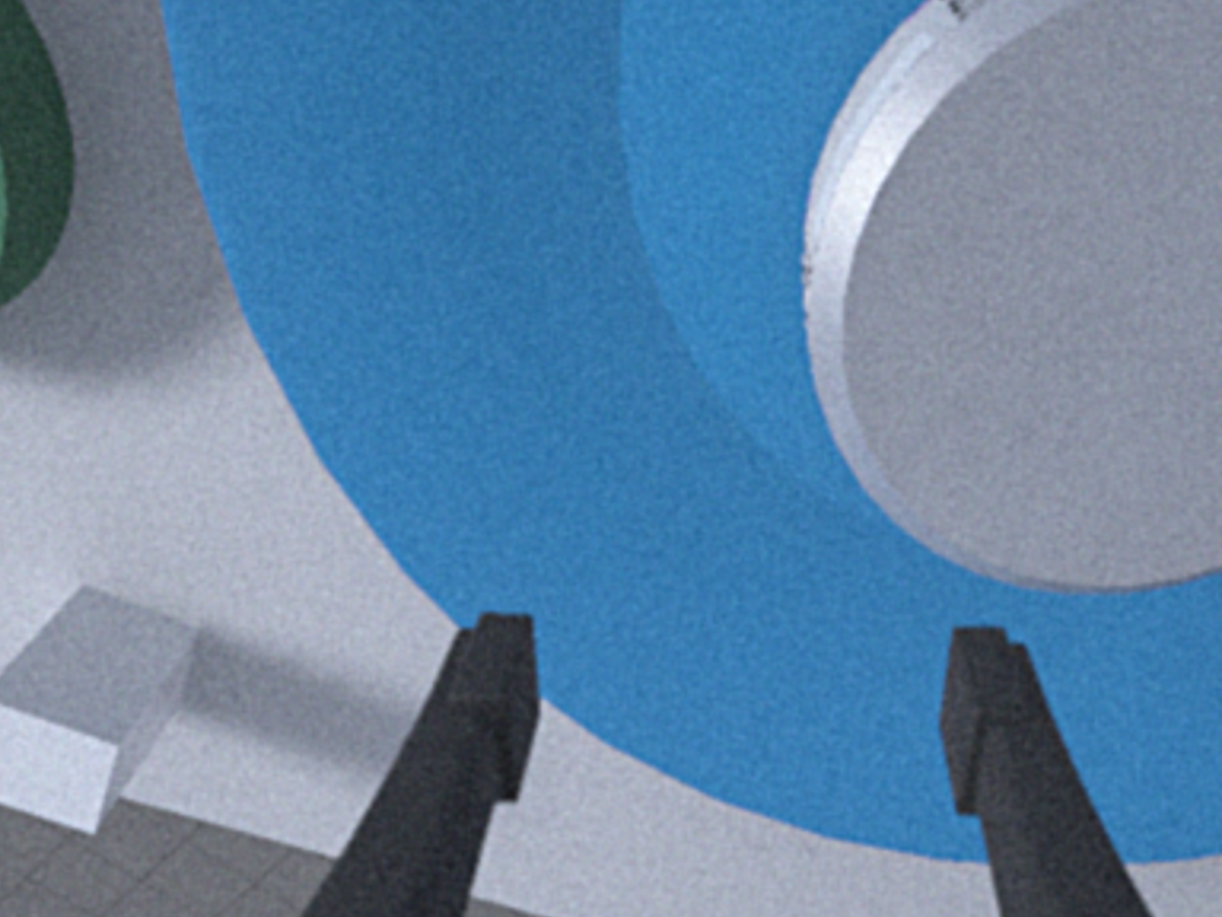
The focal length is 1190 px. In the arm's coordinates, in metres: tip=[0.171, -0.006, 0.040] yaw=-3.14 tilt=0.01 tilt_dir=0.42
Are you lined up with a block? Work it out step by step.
Block: at (81, 708)
Going straight down, the gripper lands at: (750, 415)
Offset right in the picture ≈ -0.108 m
Offset up in the picture ≈ -0.045 m
Picture right, in the arm's axes = (cos(yaw), sin(yaw)) = (cos(-3.14), sin(-3.14)) = (-1.000, -0.002)
Picture up, in the arm's axes = (-sin(yaw), cos(yaw)) = (0.002, -1.000)
Move = offset right × picture right + offset up × picture up = -0.108 × (-1.000, -0.002) + (-0.045) × (0.002, -1.000) = (0.108, 0.045) m
Goal = tip + move = (0.171, -0.006) + (0.108, 0.045) = (0.279, 0.039) m
Length of the move = √(0.108² + 0.045²) = 0.117 m
Lined up (within 0.02 m)? 0.117 ≥ 0.02, so no
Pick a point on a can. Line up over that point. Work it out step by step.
Can: at (1144, 253)
Going straight down, the gripper lands at: (750, 415)
Offset right in the picture ≈ 0.047 m
Offset up in the picture ≈ 0.038 m
Picture right, in the arm's axes = (cos(yaw), sin(yaw)) = (cos(-3.14), sin(-3.14)) = (-1.000, -0.002)
Picture up, in the arm's axes = (-sin(yaw), cos(yaw)) = (0.002, -1.000)
Move = offset right × picture right + offset up × picture up = 0.047 × (-1.000, -0.002) + 0.038 × (0.002, -1.000) = (-0.047, -0.038) m
Goal = tip + move = (0.171, -0.006) + (-0.047, -0.038) = (0.124, -0.044) m
Length of the move = √((-0.047)² + (-0.038)²) = 0.060 m
Already lined up (within 0.02 m)? 0.060 ≥ 0.02, so no
